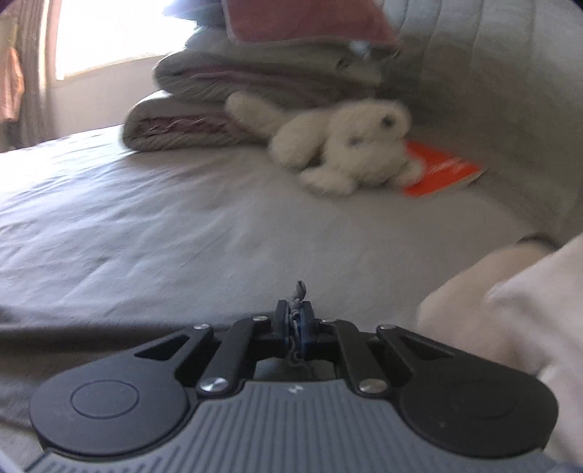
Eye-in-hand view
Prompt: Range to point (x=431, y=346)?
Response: 7.2cm

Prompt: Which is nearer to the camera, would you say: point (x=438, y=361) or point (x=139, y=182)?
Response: point (x=438, y=361)

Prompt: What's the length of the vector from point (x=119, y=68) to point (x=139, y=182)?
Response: 223.2cm

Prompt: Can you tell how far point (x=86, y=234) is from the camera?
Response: 23.0cm

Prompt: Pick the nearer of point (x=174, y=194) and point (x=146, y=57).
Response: point (x=174, y=194)

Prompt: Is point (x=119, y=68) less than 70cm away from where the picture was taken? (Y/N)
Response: N

